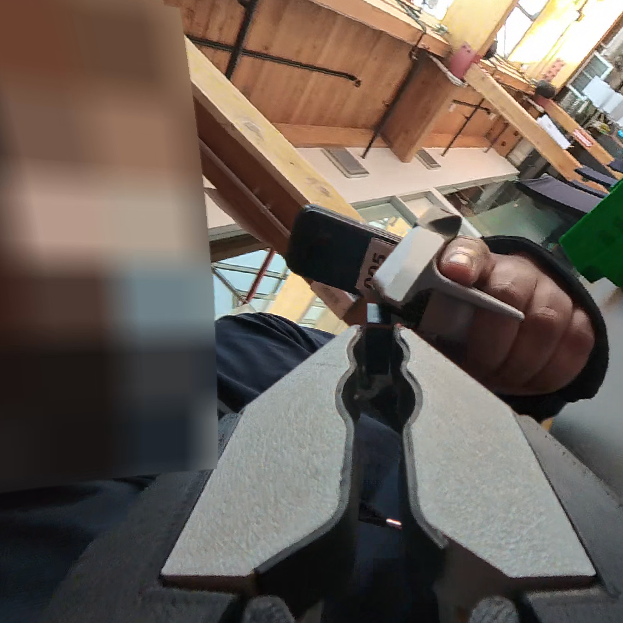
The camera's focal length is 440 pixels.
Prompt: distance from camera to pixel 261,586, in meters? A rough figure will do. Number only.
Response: 0.06

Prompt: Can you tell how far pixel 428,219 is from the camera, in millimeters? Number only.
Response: 199

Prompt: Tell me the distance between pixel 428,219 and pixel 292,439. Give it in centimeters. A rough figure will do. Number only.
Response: 14

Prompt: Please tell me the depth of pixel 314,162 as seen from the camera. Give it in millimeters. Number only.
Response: 4646

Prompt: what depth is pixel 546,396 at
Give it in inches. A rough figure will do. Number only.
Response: 9

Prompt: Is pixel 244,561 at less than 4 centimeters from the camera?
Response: nope

